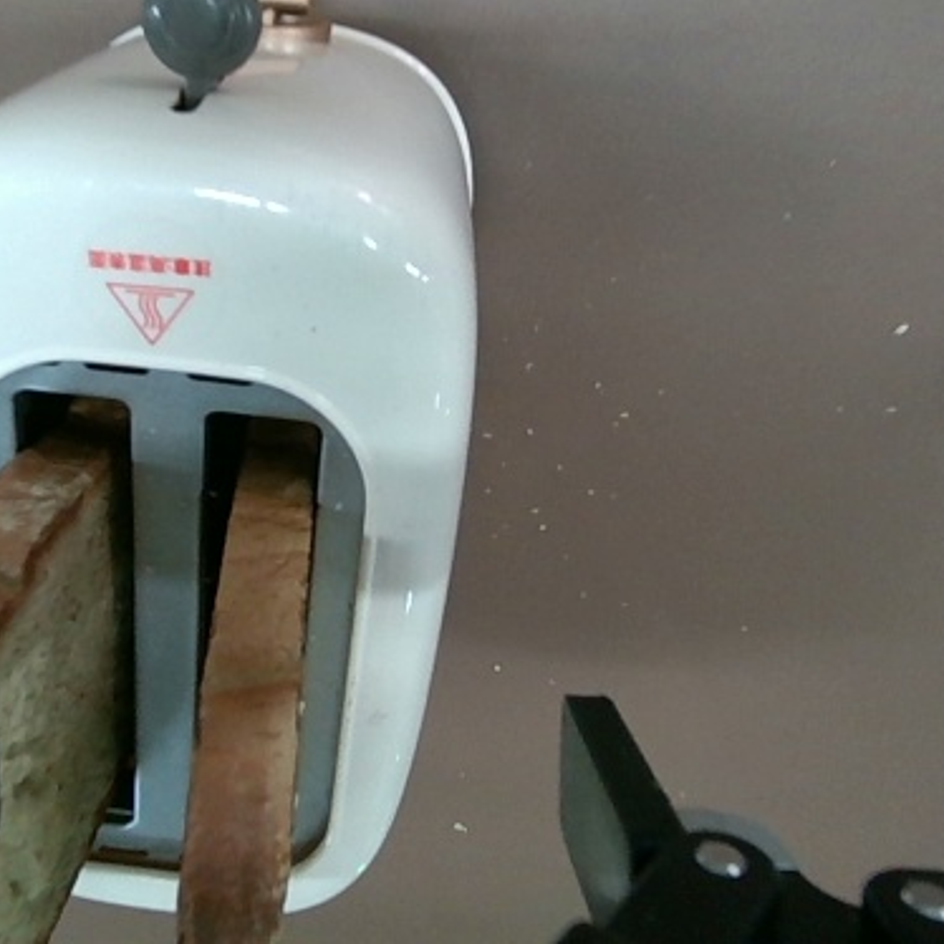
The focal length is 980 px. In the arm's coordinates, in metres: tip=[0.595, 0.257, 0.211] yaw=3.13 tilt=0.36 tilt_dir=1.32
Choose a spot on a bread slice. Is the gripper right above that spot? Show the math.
Bread slice: pixel (243, 773)
Where the gripper would land: (294, 652)
Gap right in the image ≈ -0.007 m
Gap up in the image ≈ -0.009 m
Image right, in the arm's axes = (cos(yaw), sin(yaw)) = (cos(3.13), sin(3.13)) = (-1.000, 0.012)
Image up, in the arm's axes = (-sin(yaw), cos(yaw)) = (-0.012, -1.000)
Move = gap right × image right + gap up × image up = -0.007 × (-1.000, 0.012) + (-0.009) × (-0.012, -1.000) = (0.007, 0.009) m
New position = tip + move = (0.595, 0.257) + (0.007, 0.009) = (0.602, 0.266) m
Length of the move = √(0.007² + 0.009²) = 0.011 m
Lined up (within 0.02 m)? 0.011 < 0.02, so yes
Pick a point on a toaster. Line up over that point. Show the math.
Toaster: pixel (243, 251)
Where the gripper would land: (294, 652)
Gap right in the image ≈ -0.012 m
Gap up in the image ≈ 0.064 m
Image right, in the arm's axes = (cos(yaw), sin(yaw)) = (cos(3.13), sin(3.13)) = (-1.000, 0.012)
Image up, in the arm's axes = (-sin(yaw), cos(yaw)) = (-0.012, -1.000)
Move = gap right × image right + gap up × image up = -0.012 × (-1.000, 0.012) + 0.064 × (-0.012, -1.000) = (0.011, -0.064) m
New position = tip + move = (0.595, 0.257) + (0.011, -0.064) = (0.606, 0.193) m
Length of the move = √(0.011² + (-0.064)²) = 0.065 m
Lined up before moving (within 0.02 m)? 0.065 ≥ 0.02, so no
